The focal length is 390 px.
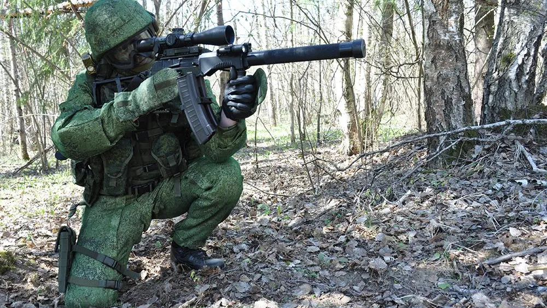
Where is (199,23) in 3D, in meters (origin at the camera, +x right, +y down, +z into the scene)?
(-1.12, -1.98, 5.96)

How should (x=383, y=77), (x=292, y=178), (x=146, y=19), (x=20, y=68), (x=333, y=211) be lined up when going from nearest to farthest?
(x=146, y=19) → (x=333, y=211) → (x=292, y=178) → (x=383, y=77) → (x=20, y=68)

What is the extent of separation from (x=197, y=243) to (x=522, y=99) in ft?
10.5

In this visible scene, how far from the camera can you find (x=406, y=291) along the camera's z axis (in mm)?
2129

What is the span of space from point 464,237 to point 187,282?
1817 millimetres

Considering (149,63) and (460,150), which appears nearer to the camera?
(149,63)

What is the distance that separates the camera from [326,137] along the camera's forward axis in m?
6.88

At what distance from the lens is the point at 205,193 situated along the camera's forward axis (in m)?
2.67

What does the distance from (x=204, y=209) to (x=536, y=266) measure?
6.39ft

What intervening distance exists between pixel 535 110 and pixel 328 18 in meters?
5.62

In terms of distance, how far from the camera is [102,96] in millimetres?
2697

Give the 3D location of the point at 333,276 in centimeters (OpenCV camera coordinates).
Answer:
(36, 74, 238)

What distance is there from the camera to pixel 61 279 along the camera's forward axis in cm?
249

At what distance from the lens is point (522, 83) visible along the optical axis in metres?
3.66

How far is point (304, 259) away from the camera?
264 cm

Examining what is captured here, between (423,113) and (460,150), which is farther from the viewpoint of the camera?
(423,113)

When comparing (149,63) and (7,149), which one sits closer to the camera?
(149,63)

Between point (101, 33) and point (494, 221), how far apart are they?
2.93 m

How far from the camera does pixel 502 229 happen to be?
2.52 meters

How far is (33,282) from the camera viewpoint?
271 cm

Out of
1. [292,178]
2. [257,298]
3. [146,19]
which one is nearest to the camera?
[257,298]

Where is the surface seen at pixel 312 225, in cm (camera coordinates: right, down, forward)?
(32, 59, 326)

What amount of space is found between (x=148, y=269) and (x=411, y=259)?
1841mm
